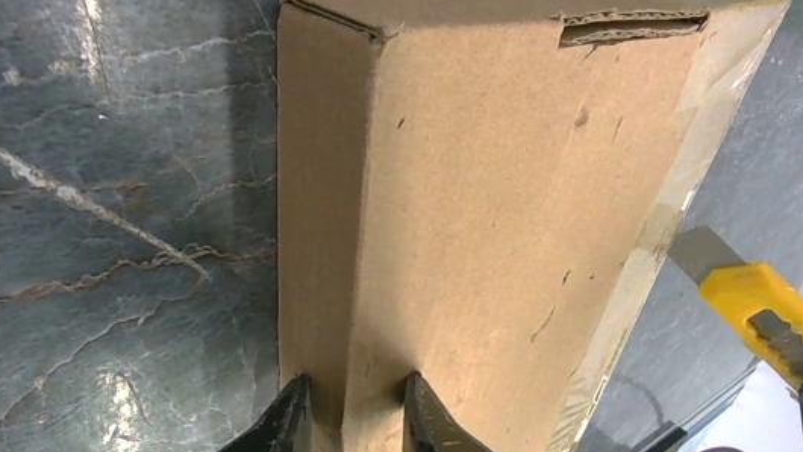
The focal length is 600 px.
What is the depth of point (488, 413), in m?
0.182
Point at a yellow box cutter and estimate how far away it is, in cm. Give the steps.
Location: (771, 316)
Endpoints: (736, 330), (783, 279)
Size in pixels = √((783 − 736)² + (330 − 279)²) = 69 px
True size ≈ 2.1 cm
Depth = focal length × true size ÷ size in pixels = 600 × 2.1 ÷ 69 = 18.3 cm
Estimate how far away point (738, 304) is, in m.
0.187
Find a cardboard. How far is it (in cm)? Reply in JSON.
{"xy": [499, 144], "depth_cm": 11.2}
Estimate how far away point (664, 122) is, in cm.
14.5
